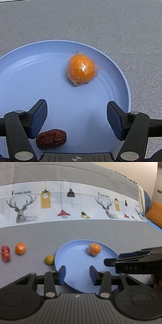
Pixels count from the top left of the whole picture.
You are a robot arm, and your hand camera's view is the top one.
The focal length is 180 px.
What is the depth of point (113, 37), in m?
0.318
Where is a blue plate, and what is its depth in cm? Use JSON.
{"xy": [102, 55], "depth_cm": 24.7}
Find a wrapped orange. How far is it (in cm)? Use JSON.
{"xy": [81, 69], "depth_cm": 22.6}
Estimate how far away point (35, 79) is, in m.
0.253
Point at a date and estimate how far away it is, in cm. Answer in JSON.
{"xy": [51, 138], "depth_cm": 17.2}
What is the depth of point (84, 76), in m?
0.226
